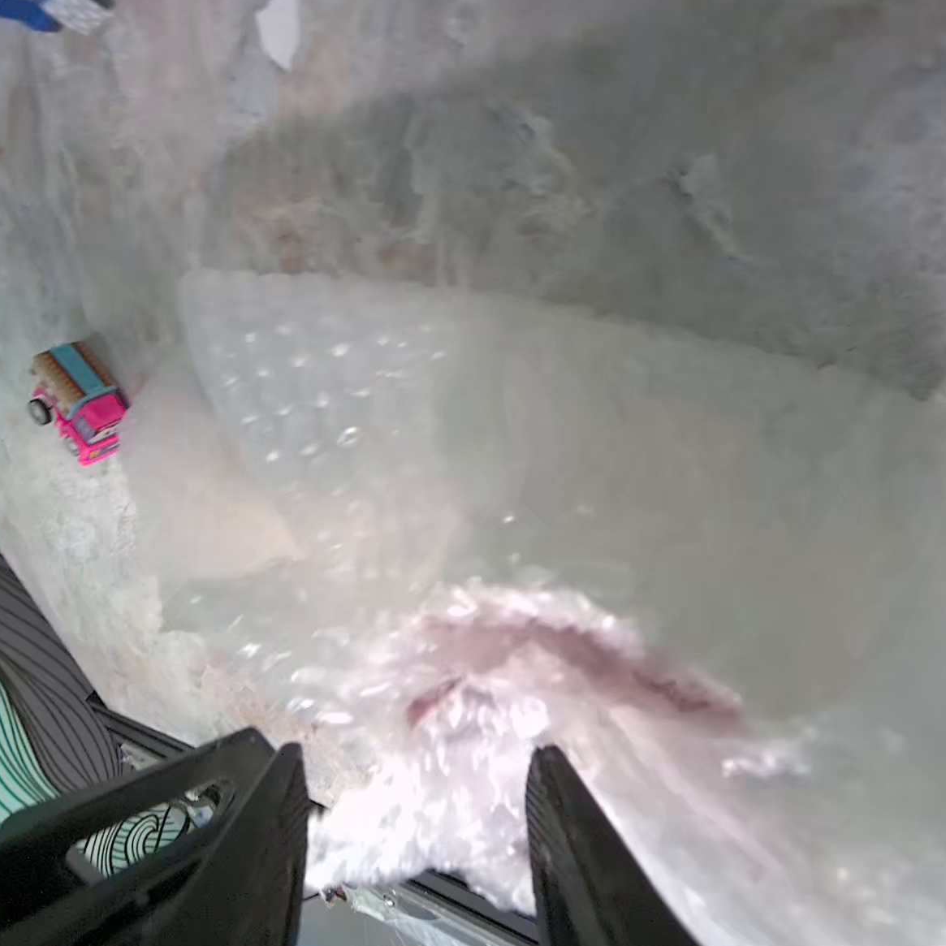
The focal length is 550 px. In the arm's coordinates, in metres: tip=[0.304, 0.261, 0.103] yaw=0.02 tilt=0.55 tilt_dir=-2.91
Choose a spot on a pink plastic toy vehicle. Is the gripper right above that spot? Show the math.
Pink plastic toy vehicle: at (79, 398)
Spot straight below the gripper: (577, 482)
Gap right in the picture ≈ -0.237 m
Gap up in the picture ≈ -0.025 m (measured in the arm's xy plane; from this camera angle, the point appears above the landing spot)
Picture right, in the arm's axes = (cos(yaw), sin(yaw)) = (cos(0.02), sin(0.02)) = (1.000, 0.020)
Picture up, in the arm's axes = (-sin(yaw), cos(yaw)) = (-0.020, 1.000)
Move = gap right × picture right + gap up × picture up = -0.237 × (1.000, 0.020) + (-0.025) × (-0.020, 1.000) = (-0.236, -0.030) m
Goal = tip + move = (0.304, 0.261) + (-0.236, -0.030) = (0.068, 0.231) m
Distance to move = √((-0.236)² + (-0.030)²) = 0.238 m
Lined up (within 0.02 m)? 0.238 ≥ 0.02, so no
